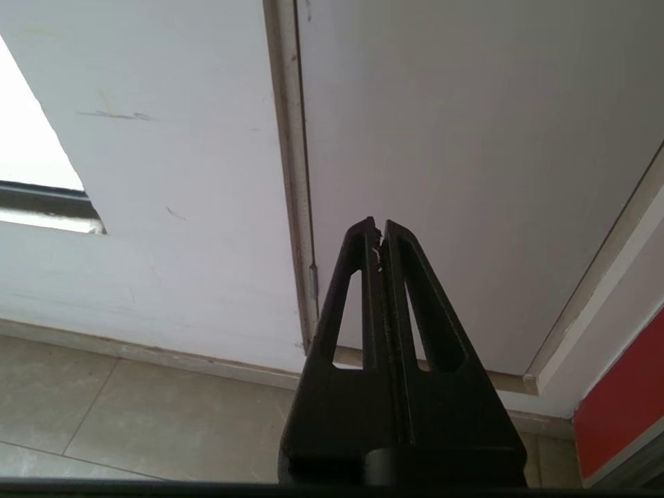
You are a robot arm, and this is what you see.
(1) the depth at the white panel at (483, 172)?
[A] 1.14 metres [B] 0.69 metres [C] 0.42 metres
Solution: [B] 0.69 metres
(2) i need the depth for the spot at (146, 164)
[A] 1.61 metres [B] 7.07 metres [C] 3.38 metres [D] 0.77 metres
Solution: [D] 0.77 metres
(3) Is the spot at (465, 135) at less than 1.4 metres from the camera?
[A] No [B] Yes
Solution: [B] Yes
